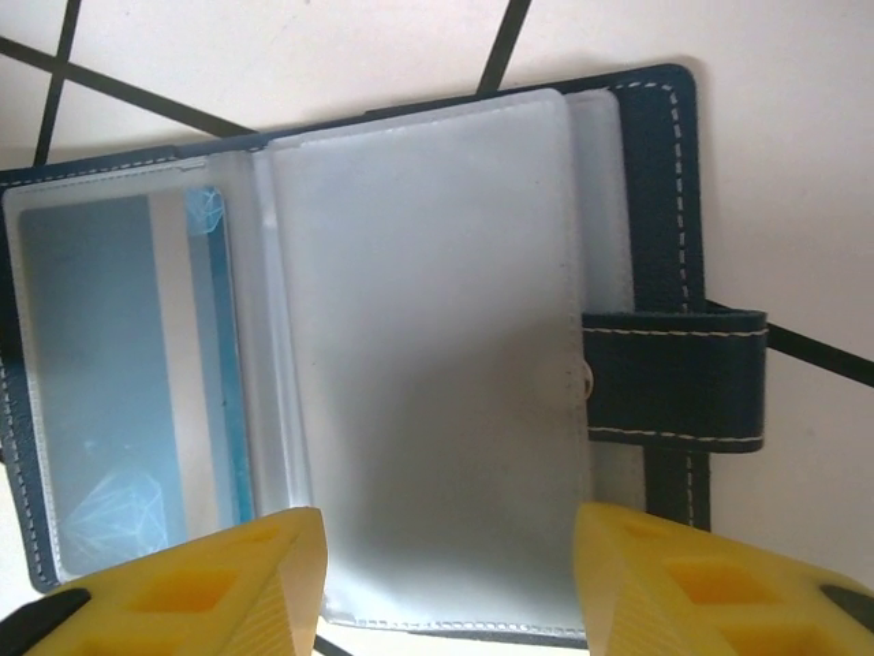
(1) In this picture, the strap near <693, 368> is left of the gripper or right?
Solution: Right
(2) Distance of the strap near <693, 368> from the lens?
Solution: Around 3.2 in
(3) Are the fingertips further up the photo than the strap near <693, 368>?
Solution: No
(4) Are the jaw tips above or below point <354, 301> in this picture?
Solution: Below
